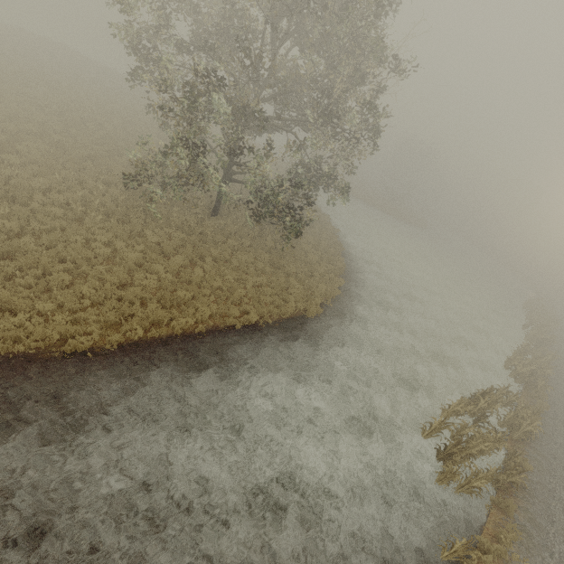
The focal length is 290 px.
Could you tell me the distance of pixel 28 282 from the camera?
32.1 ft

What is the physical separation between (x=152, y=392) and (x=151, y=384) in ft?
0.92

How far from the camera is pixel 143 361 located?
383 inches

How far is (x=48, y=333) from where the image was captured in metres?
8.51

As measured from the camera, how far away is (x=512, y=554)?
31.5 feet

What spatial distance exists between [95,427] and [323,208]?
31.6m

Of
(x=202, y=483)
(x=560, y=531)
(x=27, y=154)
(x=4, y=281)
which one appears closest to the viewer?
(x=202, y=483)

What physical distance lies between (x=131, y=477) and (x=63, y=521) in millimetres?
1424

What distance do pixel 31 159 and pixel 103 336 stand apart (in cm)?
1255

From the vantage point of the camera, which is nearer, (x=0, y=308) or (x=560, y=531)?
(x=0, y=308)

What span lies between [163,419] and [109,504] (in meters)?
2.25

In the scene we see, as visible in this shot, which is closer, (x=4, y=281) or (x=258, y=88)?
(x=4, y=281)

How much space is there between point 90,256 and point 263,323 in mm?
7851

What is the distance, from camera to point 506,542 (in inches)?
392

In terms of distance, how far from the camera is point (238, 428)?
9.51m

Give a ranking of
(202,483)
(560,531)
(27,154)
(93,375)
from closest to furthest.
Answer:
(202,483), (93,375), (560,531), (27,154)

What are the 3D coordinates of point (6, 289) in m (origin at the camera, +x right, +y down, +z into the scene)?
(-8.30, 0.24, 8.69)

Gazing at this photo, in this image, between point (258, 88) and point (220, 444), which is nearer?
point (220, 444)

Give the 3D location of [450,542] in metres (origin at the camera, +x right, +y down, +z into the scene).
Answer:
(5.60, 8.66, 9.65)

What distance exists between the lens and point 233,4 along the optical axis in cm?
1360

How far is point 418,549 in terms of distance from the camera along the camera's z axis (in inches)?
356
